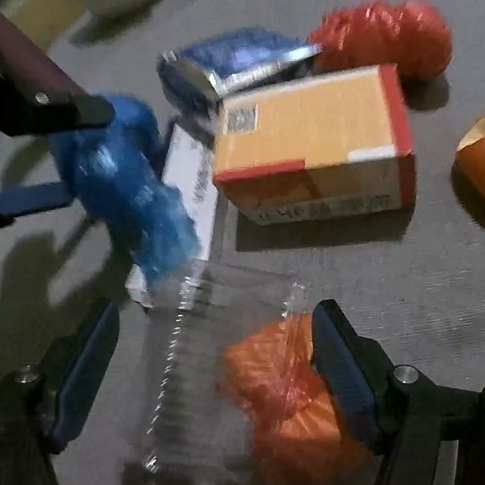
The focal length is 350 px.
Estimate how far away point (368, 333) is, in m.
0.124
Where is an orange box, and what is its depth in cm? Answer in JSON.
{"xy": [319, 147], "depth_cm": 12.2}
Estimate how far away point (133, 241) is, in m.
0.176
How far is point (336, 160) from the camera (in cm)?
11.7
